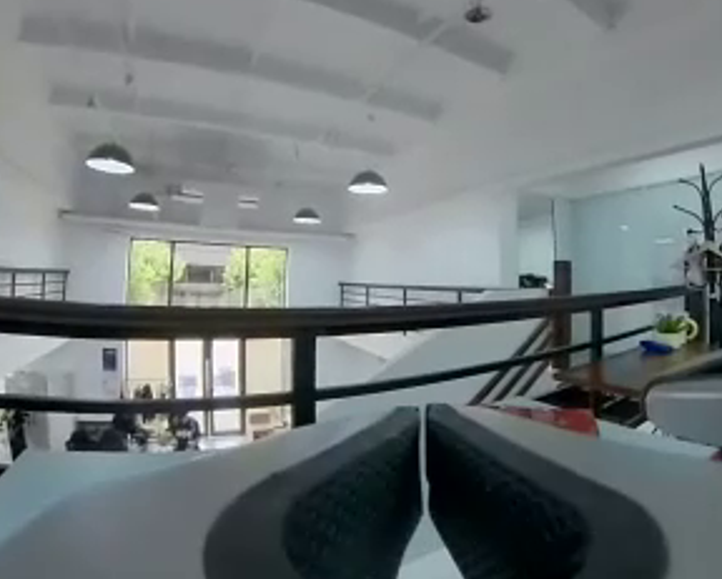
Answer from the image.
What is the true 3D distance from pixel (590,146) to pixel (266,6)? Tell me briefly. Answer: Taking depth into account, pixel (590,146) and pixel (266,6) are 3.61 m apart.
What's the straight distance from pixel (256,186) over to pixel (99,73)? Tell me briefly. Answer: The segment joining pixel (256,186) and pixel (99,73) has a length of 3.15 m.
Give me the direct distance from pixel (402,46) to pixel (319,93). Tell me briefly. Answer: The 3D distance between pixel (402,46) and pixel (319,93) comes to 1.30 m.
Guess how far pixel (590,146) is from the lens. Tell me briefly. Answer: The z-distance from the camera to pixel (590,146) is 3.27 m.
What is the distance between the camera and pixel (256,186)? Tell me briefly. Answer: Looking through the camera, pixel (256,186) is about 6.48 m away.
